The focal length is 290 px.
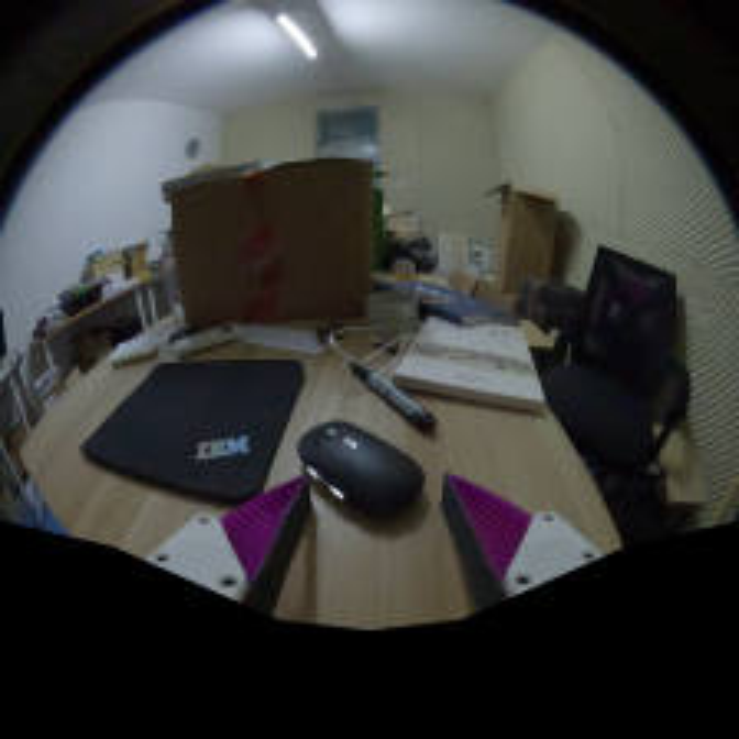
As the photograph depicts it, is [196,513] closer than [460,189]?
Yes

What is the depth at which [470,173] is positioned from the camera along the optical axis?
2.846 meters

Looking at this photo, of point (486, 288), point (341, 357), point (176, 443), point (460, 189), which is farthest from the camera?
point (460, 189)

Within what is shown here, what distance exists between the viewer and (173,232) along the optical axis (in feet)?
1.428

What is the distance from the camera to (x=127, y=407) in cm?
26.9

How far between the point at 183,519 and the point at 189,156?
417.8 centimetres

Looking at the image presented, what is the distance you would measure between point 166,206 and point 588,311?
12.699ft

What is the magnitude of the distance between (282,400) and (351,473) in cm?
14.1

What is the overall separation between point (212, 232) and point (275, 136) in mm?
3936

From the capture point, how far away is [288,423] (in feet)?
0.882

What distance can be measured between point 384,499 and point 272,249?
0.467m

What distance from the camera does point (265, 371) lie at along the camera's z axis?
0.342 metres

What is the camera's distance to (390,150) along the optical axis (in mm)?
2850

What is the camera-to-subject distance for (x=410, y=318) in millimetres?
473

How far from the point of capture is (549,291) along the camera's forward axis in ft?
4.509

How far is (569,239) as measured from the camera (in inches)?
60.43

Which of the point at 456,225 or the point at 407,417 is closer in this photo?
the point at 407,417

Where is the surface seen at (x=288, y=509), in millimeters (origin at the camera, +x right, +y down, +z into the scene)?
(-37, 64, 116)

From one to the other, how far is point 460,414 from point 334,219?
388mm

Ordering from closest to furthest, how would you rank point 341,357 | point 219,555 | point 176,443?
1. point 219,555
2. point 176,443
3. point 341,357

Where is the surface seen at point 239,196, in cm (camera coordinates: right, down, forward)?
(-24.1, -31.7, 41.9)

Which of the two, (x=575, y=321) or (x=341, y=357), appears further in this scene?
(x=575, y=321)

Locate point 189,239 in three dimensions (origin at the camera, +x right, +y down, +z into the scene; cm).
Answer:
(-35.8, -25.7, 44.6)
